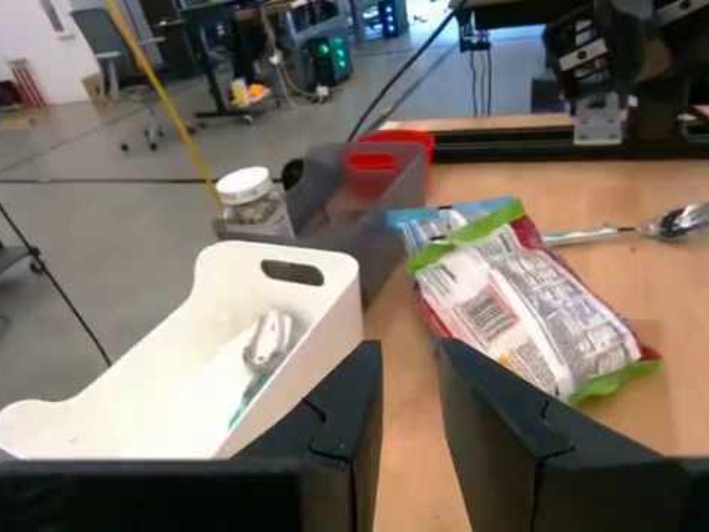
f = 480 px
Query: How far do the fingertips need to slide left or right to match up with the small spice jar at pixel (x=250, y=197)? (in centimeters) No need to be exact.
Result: About 10 cm to the left, I think.
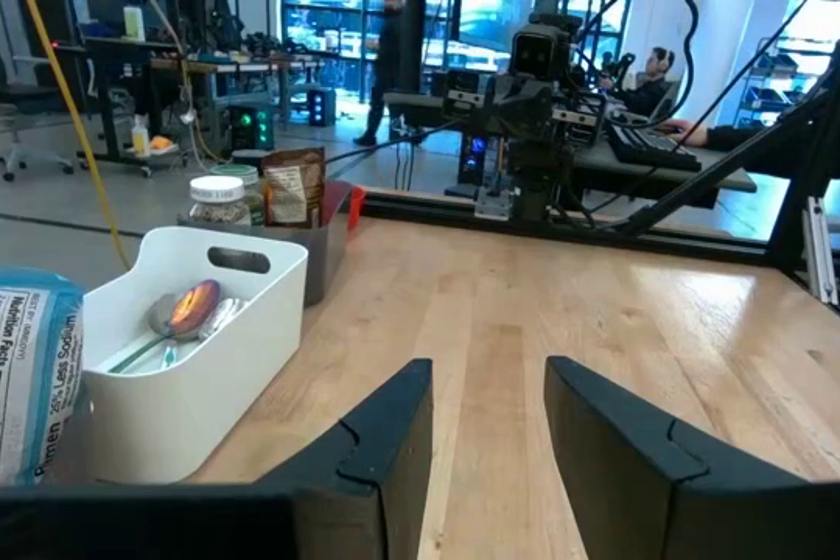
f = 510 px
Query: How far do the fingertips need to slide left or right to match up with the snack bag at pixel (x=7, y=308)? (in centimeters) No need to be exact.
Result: About 18 cm to the left, I think.
